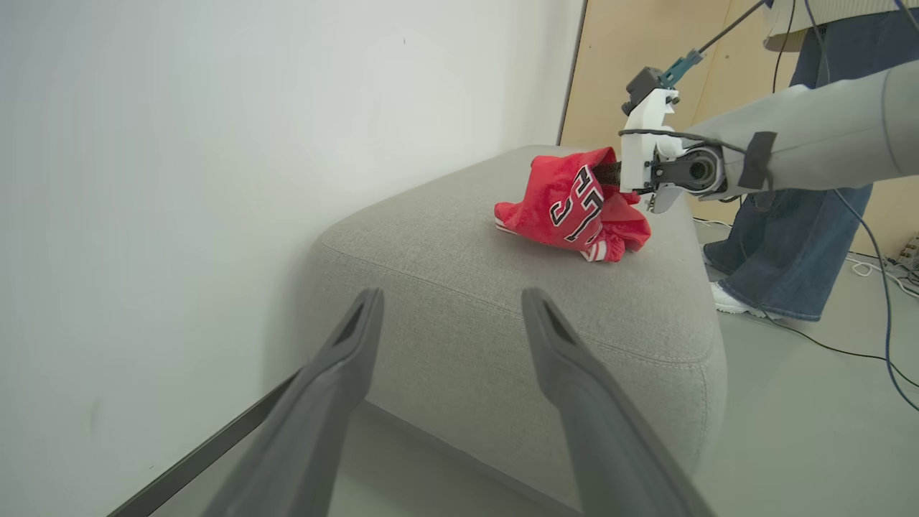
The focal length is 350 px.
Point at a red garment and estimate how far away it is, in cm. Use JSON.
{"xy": [530, 206], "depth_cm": 37.4}
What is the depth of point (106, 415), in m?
0.360
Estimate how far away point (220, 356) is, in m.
0.468
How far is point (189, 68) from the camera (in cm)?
34.1
